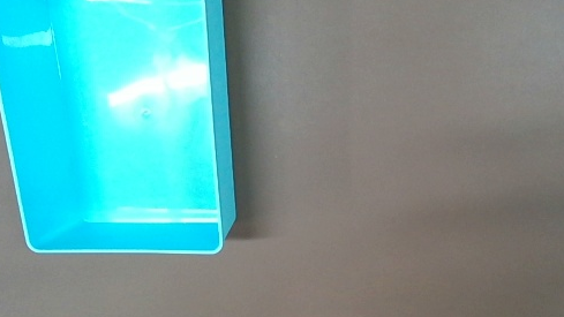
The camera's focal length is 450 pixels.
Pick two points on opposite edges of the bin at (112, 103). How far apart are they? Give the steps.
True size ≈ 26.0 cm
Edges: (0, 111), (227, 97)
Apparent size = √((227 − 0)² + (111 − 97)²) = 227 px
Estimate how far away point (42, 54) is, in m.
0.56
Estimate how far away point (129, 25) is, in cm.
56.8
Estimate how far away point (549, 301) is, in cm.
64.6
